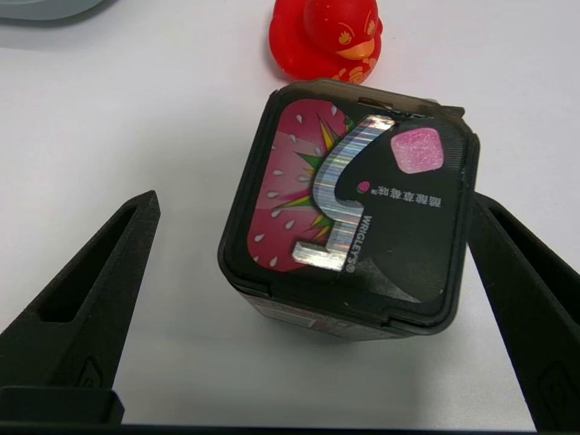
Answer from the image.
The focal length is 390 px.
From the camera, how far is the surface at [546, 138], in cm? 16.8
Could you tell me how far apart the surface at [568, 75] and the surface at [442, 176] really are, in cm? 15.2
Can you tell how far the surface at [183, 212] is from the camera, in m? 0.157
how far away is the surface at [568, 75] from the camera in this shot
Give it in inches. 7.0
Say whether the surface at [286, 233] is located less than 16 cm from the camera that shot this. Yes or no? Yes
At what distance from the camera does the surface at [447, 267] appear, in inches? 2.7
